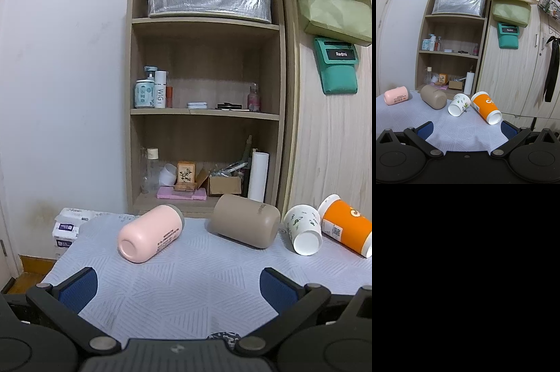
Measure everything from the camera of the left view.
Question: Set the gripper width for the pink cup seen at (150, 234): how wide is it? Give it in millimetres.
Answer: 60 millimetres

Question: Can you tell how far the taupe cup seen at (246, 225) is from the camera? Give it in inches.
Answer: 15.7 inches

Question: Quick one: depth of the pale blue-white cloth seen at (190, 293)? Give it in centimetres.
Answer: 31.0 centimetres

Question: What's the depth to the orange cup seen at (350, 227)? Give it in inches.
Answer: 15.4 inches

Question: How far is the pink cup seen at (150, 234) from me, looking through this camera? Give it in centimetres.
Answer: 35.9 centimetres

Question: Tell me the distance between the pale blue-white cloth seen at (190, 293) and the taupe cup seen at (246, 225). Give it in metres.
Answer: 0.154 metres

